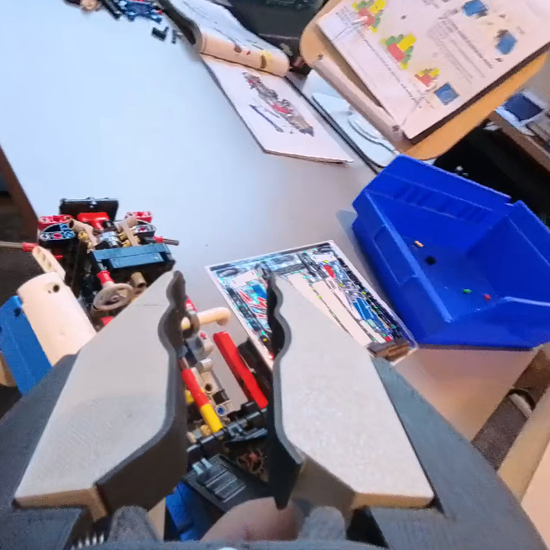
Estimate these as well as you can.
Depth reading at the sticker sheet at column 358, row 291, in centimetres?
44.3 centimetres

Checking: how far is point column 150, row 381 from my camera right now, in centimetres?
8.0 centimetres

How far away from the viewer does the lego model at column 113, row 256 sit, in centimetres?
22.7 centimetres

How much farther from the camera is the blue bin at column 475, row 261 than the long grey table at column 89, row 102, in centimetres?
26.1 centimetres

Figure out the depth difference between point column 405, row 303 and the closer point column 127, row 261
Answer in centimetres.
21.2 centimetres

